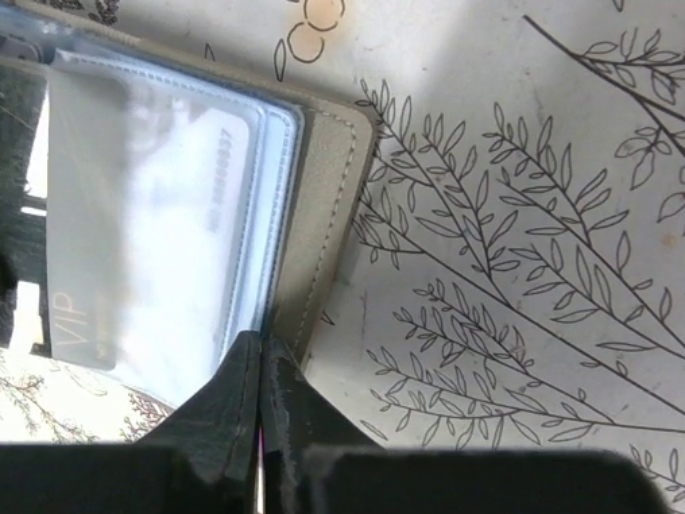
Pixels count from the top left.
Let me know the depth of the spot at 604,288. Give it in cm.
The depth is 11cm.
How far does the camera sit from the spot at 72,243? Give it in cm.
The depth is 14cm.
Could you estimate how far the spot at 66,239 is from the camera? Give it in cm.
The depth is 14cm.
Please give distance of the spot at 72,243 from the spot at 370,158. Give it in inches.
About 3in apart.
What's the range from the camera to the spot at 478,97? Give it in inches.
The spot at 478,97 sits about 5in away.
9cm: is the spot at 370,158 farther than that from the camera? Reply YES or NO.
YES.
